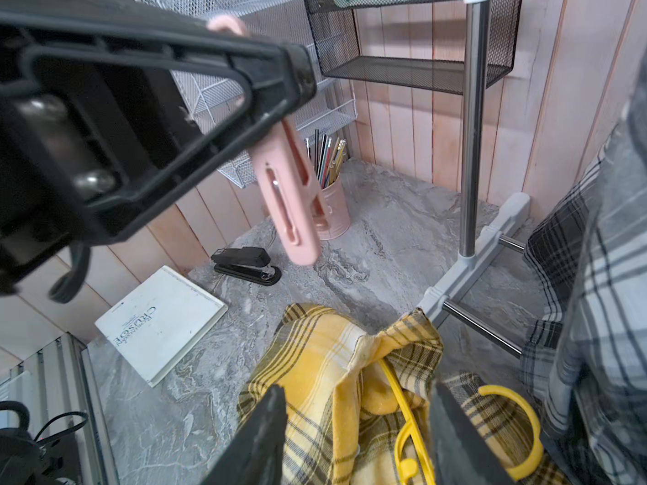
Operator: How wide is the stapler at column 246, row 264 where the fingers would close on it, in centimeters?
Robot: 7.2
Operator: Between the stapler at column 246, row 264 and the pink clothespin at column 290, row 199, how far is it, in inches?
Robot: 20.9
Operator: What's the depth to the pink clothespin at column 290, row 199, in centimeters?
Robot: 10.7
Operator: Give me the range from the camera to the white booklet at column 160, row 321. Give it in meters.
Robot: 0.553
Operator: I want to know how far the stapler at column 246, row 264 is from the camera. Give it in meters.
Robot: 0.595
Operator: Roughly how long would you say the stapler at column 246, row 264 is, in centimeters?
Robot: 14.7
